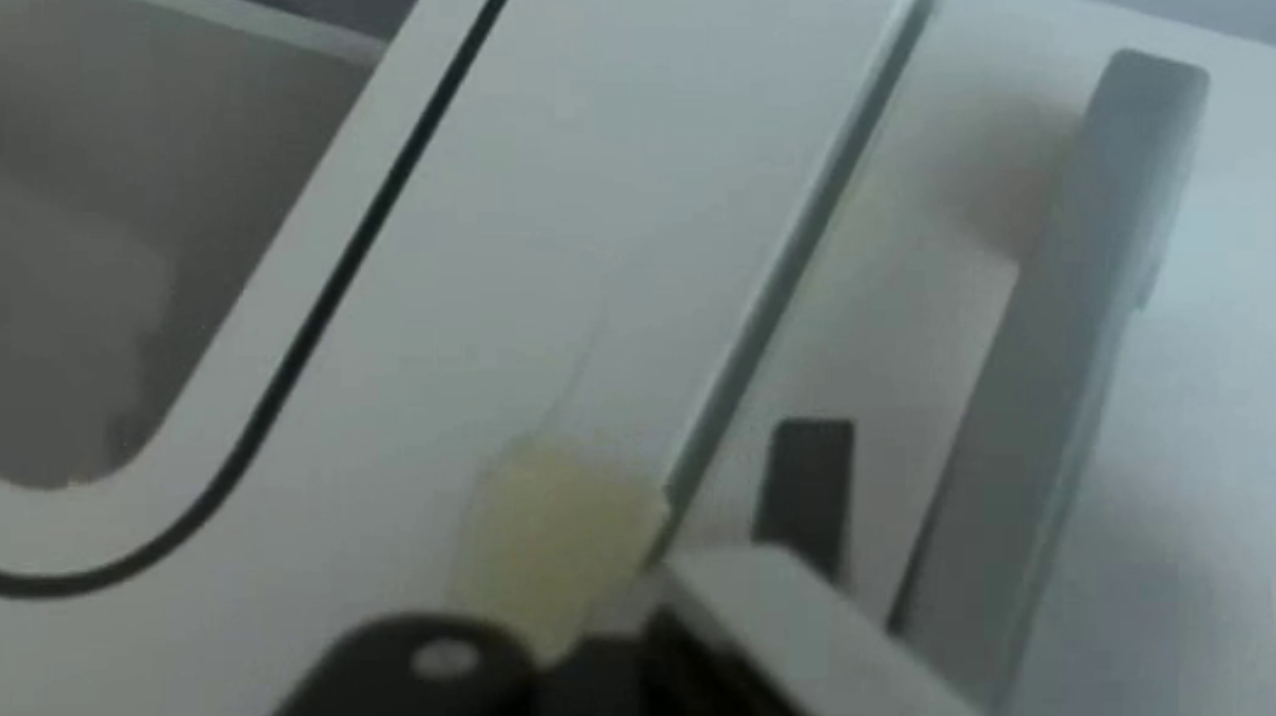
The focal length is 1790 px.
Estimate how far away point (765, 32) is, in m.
0.239
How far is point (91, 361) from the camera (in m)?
0.210
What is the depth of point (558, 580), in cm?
18.2
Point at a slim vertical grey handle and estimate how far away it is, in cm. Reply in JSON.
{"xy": [1062, 366], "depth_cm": 19.2}
